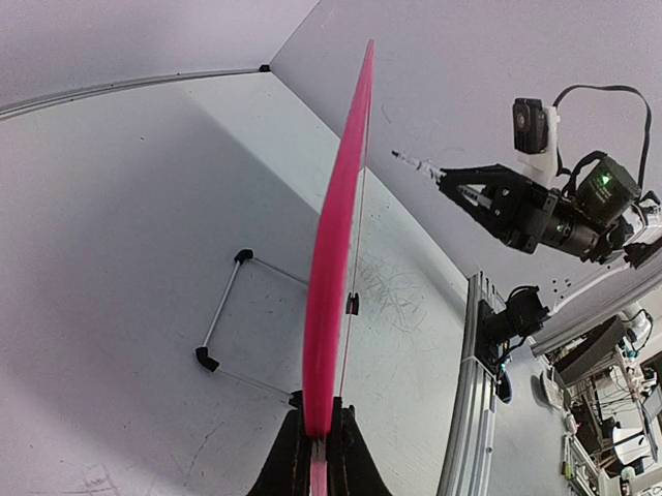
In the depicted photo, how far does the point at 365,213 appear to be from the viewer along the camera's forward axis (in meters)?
0.662

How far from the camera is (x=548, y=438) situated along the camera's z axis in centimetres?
65.9

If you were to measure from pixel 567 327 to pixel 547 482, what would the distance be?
0.425 meters

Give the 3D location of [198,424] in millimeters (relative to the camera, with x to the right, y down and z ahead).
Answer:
(-107, 157, 263)

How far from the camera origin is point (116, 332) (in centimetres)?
26.2

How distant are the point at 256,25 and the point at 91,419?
707 millimetres

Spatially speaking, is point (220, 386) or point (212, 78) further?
point (212, 78)

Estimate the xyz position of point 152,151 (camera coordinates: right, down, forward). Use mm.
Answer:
(-216, -115, 405)

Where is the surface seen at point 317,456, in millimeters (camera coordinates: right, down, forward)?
(-1, 51, 73)

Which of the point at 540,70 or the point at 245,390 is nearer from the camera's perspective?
the point at 245,390

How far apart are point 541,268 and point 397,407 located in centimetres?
58.1

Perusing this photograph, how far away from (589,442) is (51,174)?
8.399ft

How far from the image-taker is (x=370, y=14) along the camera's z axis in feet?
2.208

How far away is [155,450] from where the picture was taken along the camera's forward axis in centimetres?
22.6

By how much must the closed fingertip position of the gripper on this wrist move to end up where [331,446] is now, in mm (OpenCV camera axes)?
(2, -4, -22)

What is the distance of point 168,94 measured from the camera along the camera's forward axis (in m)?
0.487

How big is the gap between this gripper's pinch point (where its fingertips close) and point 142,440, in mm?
221

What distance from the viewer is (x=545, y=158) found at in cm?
29.1

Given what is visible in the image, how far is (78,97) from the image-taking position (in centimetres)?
37.1

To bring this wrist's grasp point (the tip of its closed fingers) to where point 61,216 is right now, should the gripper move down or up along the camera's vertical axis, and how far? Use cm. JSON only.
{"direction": "up", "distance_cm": 7.6}

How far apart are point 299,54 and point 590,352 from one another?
1.559 m

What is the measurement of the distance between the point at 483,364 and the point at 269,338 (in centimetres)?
45.3

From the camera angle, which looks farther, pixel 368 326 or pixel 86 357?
pixel 368 326

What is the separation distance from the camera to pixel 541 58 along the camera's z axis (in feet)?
1.870

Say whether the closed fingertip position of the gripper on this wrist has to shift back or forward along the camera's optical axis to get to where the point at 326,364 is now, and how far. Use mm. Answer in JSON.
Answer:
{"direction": "back", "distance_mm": 23}

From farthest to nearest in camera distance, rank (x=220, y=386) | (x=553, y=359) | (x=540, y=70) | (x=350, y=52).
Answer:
(x=553, y=359), (x=350, y=52), (x=540, y=70), (x=220, y=386)

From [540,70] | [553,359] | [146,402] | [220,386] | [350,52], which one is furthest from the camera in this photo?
[553,359]
